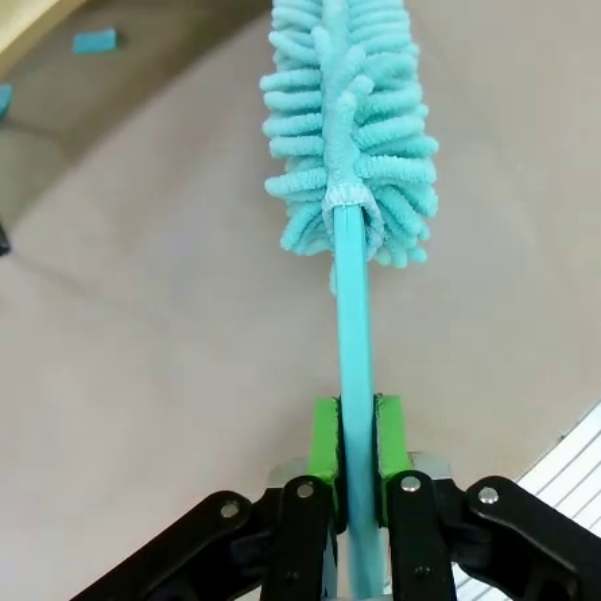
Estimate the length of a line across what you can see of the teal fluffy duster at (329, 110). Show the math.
True span ≈ 5.3 cm
Endpoints: (271, 114), (423, 106)
Apparent span = √((423 - 271)² + (114 - 106)²) = 152 px
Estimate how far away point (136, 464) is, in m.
0.33
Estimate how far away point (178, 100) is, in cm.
35.5
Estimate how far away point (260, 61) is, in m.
0.36
